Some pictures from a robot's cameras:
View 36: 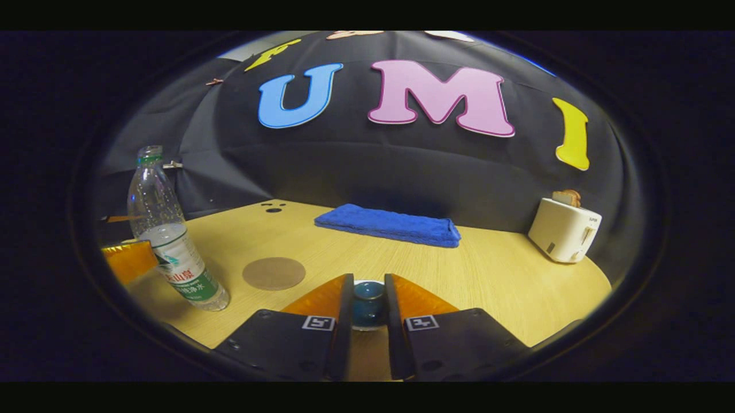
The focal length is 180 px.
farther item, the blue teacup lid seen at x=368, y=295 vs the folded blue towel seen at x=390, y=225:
folded blue towel
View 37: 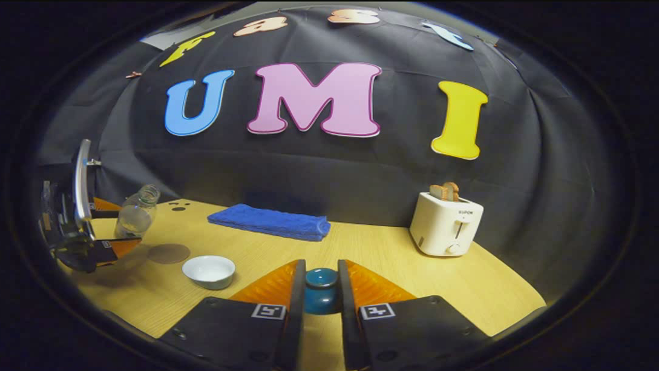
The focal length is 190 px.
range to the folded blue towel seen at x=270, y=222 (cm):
48
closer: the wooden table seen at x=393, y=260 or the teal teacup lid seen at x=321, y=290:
teal teacup lid
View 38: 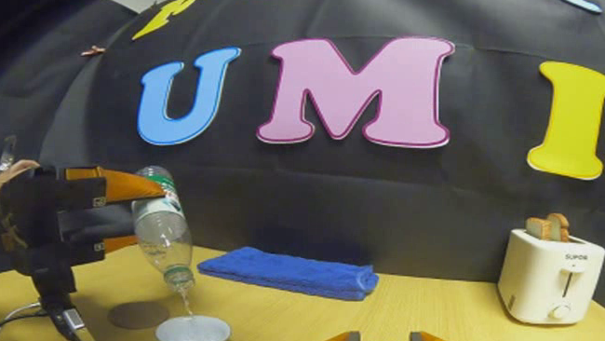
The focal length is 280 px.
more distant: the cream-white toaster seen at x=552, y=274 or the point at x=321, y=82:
point at x=321, y=82
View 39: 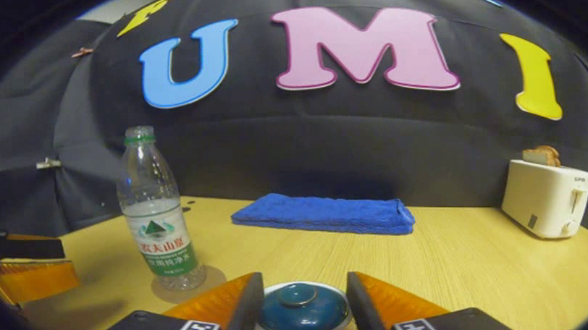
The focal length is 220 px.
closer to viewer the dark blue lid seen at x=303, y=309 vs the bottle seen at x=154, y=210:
dark blue lid
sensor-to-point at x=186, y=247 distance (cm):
19
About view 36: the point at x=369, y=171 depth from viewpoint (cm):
47
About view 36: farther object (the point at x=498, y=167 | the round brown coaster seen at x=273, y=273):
point at x=498, y=167
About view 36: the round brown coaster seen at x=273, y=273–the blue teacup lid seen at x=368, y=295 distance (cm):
18
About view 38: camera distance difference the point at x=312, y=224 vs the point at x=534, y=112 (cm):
19
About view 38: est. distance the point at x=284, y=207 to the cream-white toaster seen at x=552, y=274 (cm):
52
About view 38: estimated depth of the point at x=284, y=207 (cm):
60
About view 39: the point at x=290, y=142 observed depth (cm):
49
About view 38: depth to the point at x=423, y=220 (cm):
49
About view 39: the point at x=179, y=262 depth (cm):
18
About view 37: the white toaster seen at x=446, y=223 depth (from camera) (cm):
33
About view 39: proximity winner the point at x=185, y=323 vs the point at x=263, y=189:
point at x=185, y=323
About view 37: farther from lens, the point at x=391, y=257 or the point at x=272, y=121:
point at x=272, y=121
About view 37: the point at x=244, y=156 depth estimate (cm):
53
